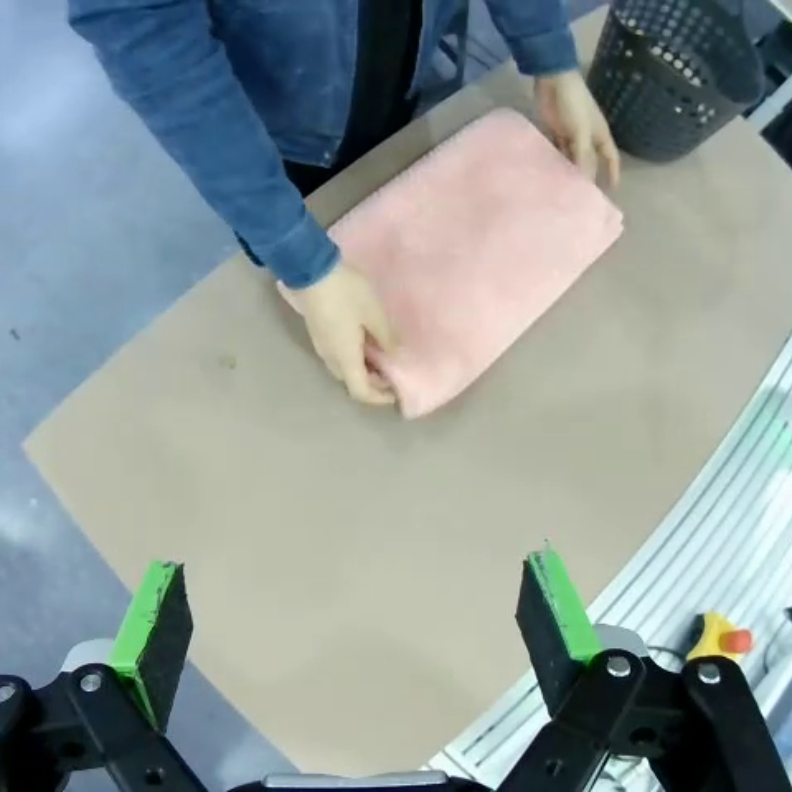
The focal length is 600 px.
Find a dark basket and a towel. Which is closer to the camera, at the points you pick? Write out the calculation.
Dark basket: pixel (675, 73), depth ≈ 57.0 cm
Towel: pixel (477, 238), depth ≈ 69.6 cm
Comparison: 57.0 < 69.6
Closer: dark basket
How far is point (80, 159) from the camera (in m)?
1.70
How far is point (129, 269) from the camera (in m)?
1.63
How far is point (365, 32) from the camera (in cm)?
55.6
